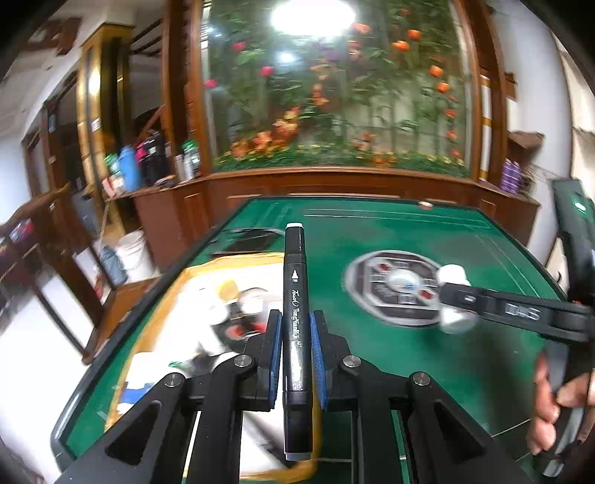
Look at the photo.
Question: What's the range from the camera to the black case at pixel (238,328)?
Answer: 22.8 centimeters

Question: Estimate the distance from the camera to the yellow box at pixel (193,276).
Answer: 34.5 centimeters

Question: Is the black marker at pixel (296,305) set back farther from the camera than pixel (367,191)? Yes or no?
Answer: no

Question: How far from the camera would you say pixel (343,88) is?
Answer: 102.0 centimeters

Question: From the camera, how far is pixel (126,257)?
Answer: 150.1 centimeters

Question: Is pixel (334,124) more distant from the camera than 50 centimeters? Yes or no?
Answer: yes

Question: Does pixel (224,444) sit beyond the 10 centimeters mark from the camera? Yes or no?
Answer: no

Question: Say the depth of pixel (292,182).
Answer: 129.3 centimeters

